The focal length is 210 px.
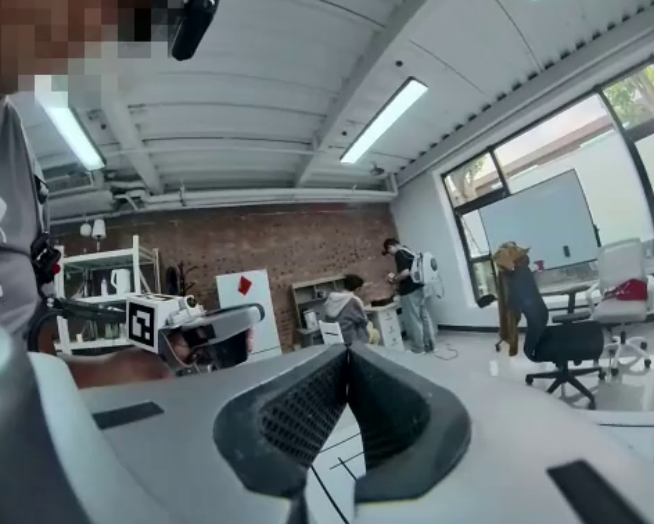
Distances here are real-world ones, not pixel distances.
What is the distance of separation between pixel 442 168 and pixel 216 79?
10.293ft

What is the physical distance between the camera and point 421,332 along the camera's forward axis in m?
2.596

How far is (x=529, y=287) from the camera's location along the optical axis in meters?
1.164

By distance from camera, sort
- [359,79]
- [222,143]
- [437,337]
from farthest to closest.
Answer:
[437,337] > [222,143] > [359,79]

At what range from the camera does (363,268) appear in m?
3.432

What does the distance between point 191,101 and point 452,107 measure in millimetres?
2671

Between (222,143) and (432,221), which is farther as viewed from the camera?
(432,221)

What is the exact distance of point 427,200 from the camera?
3.119 metres

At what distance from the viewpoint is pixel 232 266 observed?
2.635 m

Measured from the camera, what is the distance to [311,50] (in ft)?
3.584

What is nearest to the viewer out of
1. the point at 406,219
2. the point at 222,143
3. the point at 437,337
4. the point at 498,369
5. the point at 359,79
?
the point at 359,79

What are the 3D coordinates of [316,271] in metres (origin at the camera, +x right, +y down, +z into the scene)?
(-0.154, 0.134, 3.096)

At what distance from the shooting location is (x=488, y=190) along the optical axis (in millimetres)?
2373

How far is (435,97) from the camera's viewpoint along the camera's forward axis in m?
1.638

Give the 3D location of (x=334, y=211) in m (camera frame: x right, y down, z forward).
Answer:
(0.119, -0.830, 3.371)

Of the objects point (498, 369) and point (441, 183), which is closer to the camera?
point (498, 369)

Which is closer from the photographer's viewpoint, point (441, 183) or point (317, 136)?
point (317, 136)

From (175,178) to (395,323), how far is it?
11.833ft

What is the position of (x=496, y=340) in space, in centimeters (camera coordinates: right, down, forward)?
(207.1, 102.8, 207.2)

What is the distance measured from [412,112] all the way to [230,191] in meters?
2.329

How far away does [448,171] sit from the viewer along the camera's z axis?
2876 mm

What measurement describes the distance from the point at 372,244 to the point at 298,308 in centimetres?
167.9

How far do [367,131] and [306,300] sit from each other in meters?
2.204
